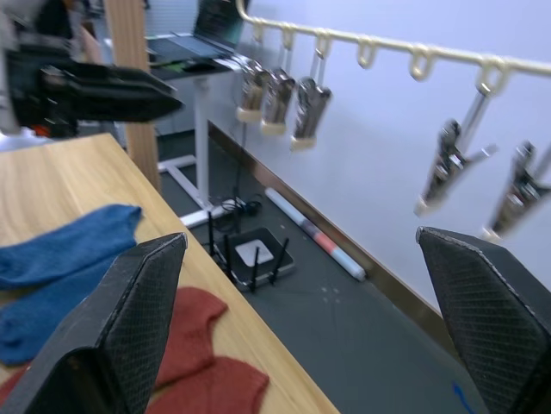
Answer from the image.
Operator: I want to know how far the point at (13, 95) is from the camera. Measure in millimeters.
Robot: Approx. 203 millimeters.
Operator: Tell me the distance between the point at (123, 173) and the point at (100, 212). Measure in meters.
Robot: Approx. 0.092 meters.
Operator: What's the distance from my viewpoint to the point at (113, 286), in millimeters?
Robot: Approx. 70 millimeters.
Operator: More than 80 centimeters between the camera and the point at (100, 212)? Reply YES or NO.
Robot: NO.
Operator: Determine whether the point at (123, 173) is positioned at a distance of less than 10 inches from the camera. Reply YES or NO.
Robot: NO.
